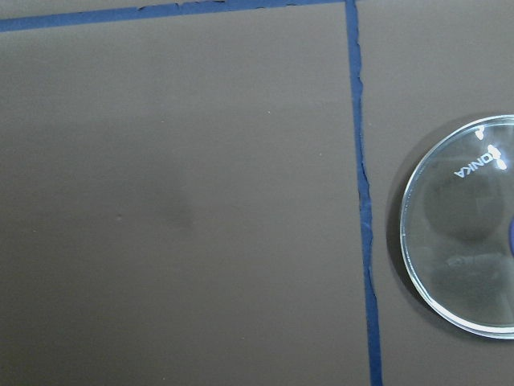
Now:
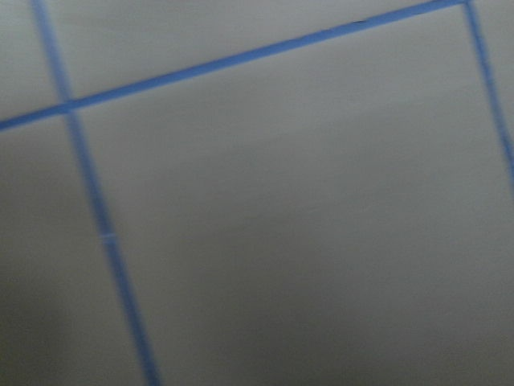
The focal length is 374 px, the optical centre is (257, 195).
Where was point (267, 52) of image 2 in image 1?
[101, 15]
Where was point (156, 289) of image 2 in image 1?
out of view
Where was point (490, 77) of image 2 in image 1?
[361, 97]
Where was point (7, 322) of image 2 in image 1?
out of view
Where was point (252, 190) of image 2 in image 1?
[54, 178]
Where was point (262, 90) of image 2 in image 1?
[87, 59]
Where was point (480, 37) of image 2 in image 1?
[358, 46]
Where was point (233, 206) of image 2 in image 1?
[27, 192]
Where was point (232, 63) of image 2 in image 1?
[58, 19]
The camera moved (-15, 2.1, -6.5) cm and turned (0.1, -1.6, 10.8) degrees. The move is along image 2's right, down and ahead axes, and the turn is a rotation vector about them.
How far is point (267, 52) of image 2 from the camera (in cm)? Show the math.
Same point in image 1: (101, 15)
Lens distortion: small
Corrected for the turn = (101, 15) rotated by (-0.1, 1.6, -10.8) degrees = (83, 49)
Disparity in x = 83 - 267 = -184 px
Pixels from centre = 83 - 257 = -174 px
Depth = (focal length * move right - pixels from centre * move ahead) / disparity = (374 * (-15) - (-174) * (-6.5)) / (-184) = (-5610 - 1131) / (-184) = -6741 / (-184) = 36.6 cm
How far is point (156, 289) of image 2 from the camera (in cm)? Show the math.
Same point in image 1: out of view, so can't triangulate
Depth by eye: about 37.5 cm
